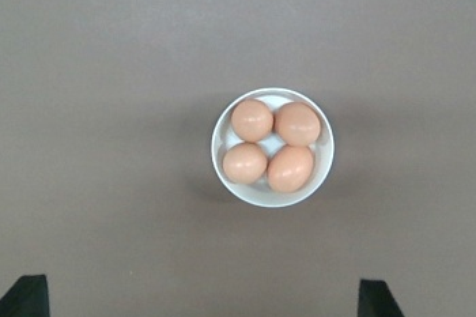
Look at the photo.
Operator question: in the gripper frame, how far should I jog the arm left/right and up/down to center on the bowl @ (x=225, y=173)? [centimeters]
left by 0.3 centimetres, down by 5.5 centimetres
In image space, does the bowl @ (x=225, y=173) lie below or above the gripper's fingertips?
above
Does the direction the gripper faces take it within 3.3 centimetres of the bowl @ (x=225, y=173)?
no
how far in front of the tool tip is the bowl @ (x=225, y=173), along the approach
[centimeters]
35.4 centimetres
